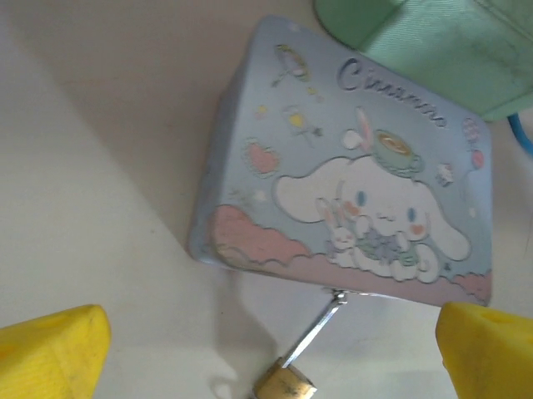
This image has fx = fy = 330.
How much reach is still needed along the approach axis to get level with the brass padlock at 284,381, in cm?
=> I'd say 6.0 cm.
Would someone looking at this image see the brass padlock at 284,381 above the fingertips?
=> No.
